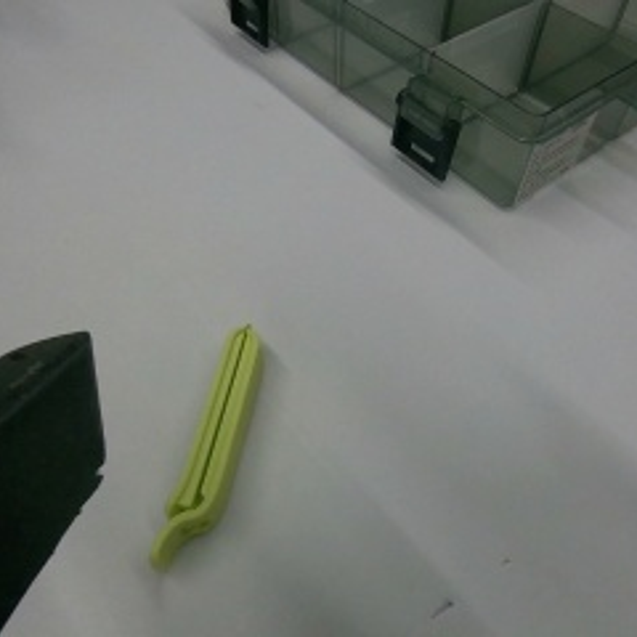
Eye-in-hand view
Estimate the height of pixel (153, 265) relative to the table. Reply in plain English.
It's 0.0 in up.
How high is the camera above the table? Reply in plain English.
It's 5.8 in up.
